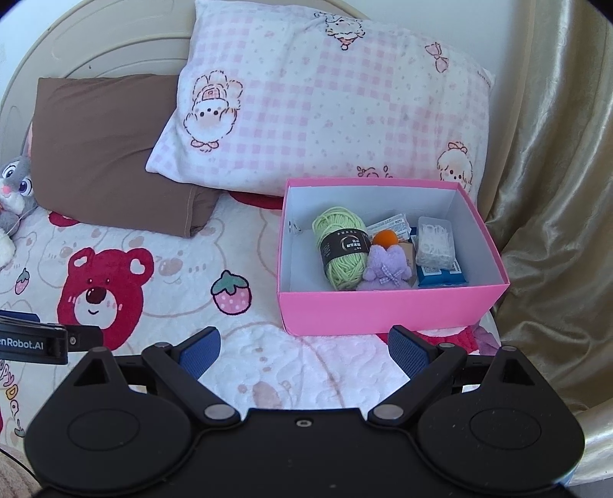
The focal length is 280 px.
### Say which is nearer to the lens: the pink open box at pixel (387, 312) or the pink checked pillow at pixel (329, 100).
the pink open box

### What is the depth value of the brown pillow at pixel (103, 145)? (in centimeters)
~46.5 cm

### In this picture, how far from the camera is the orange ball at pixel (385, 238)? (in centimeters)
~39.5 cm

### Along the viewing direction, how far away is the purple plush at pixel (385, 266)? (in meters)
~0.352 m

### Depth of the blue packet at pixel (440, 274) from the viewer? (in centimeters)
~39.8 cm

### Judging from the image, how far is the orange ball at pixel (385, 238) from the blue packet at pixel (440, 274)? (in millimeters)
~106 mm

